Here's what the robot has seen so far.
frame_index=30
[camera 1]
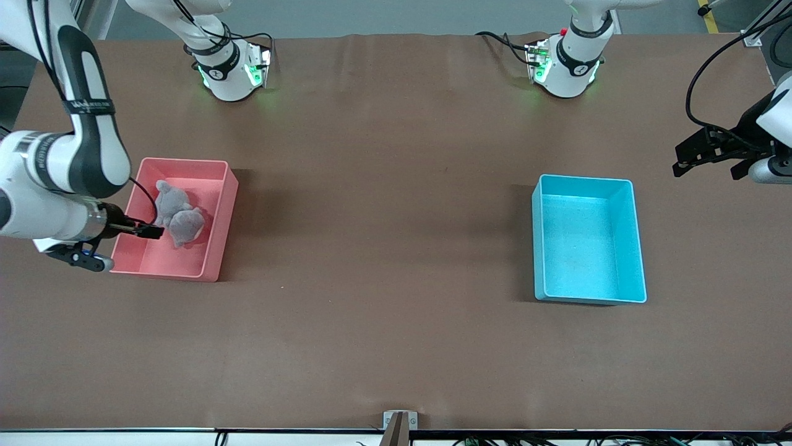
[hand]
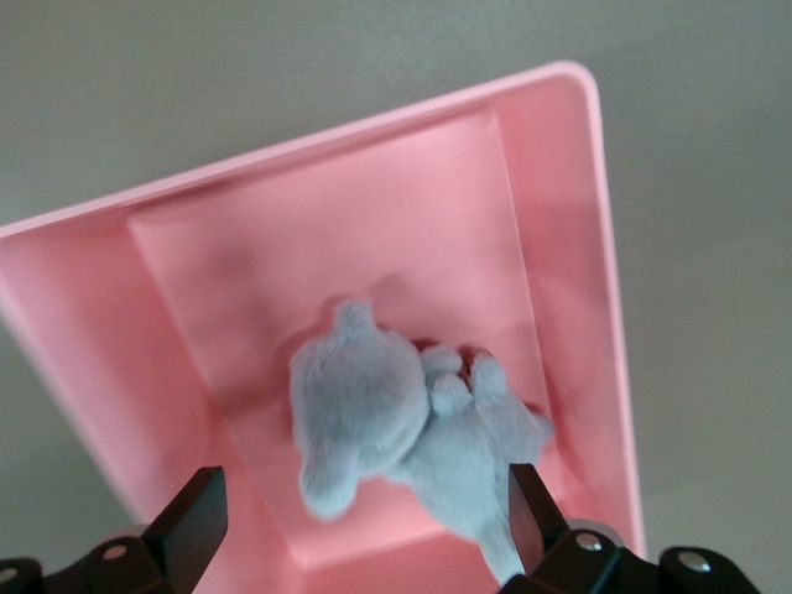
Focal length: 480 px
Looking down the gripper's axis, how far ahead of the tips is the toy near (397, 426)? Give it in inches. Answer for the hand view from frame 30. 3.7
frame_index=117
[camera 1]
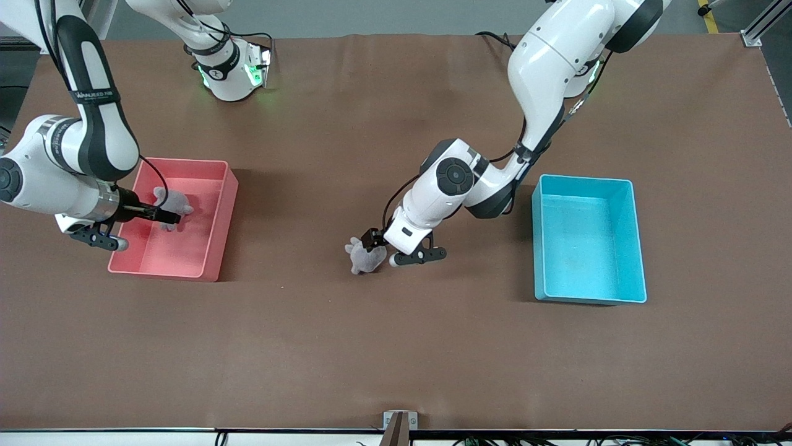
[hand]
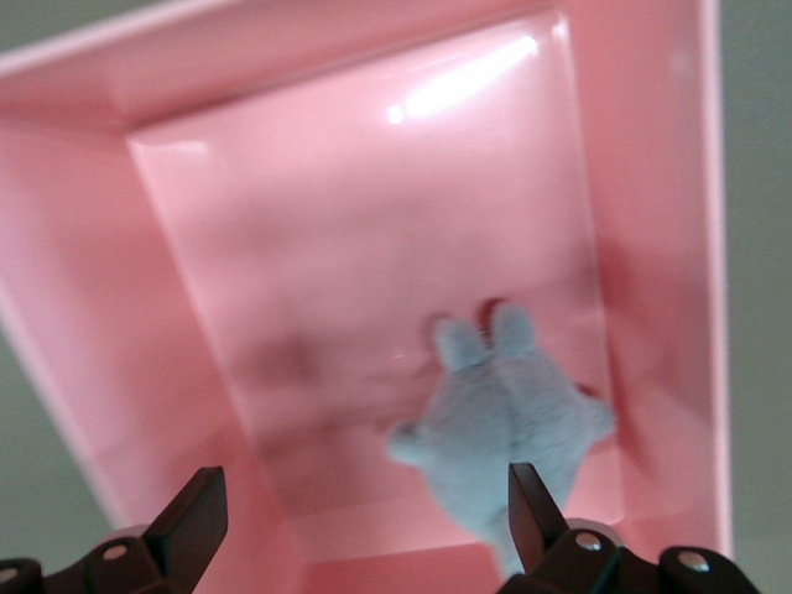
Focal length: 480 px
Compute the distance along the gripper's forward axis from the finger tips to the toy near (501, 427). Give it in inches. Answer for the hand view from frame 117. 2.5
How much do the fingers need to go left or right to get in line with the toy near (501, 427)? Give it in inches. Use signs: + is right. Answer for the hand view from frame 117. 2.4
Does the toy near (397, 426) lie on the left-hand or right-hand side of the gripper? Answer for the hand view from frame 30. right
